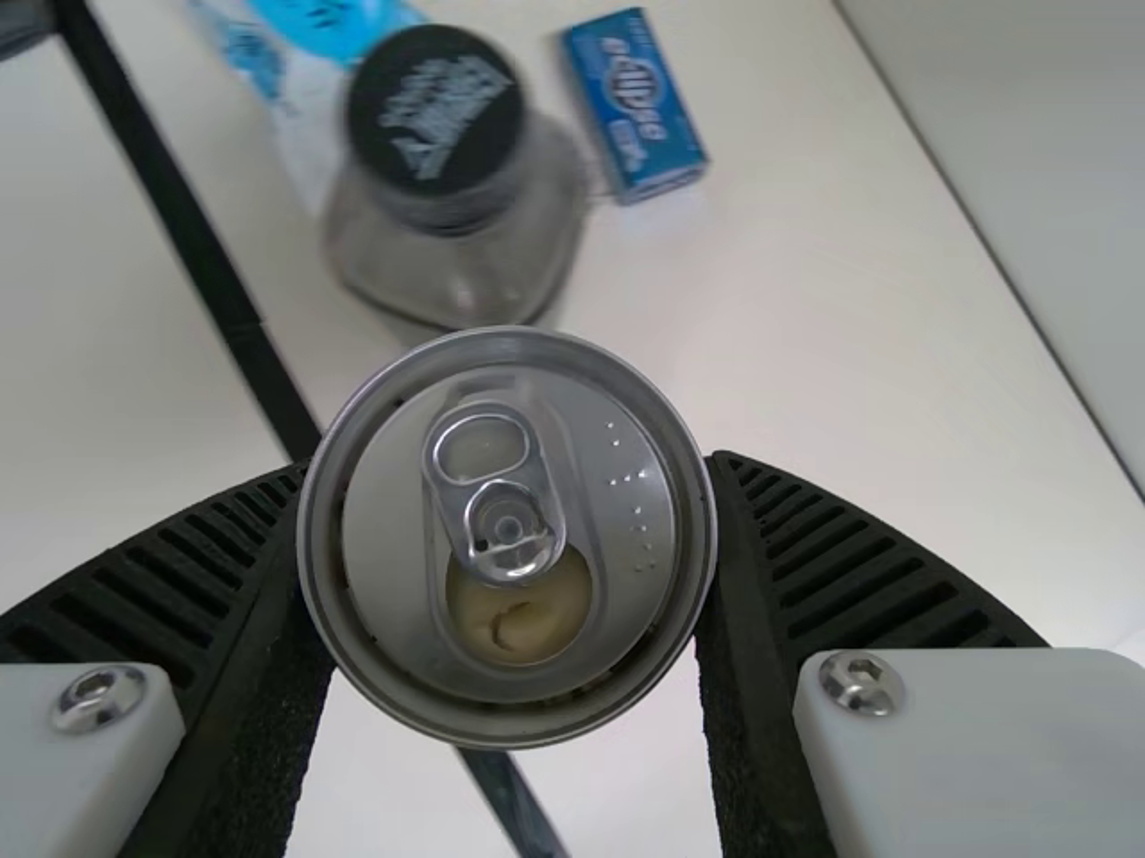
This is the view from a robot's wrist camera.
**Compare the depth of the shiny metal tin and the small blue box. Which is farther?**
small blue box

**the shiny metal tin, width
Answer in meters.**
0.054

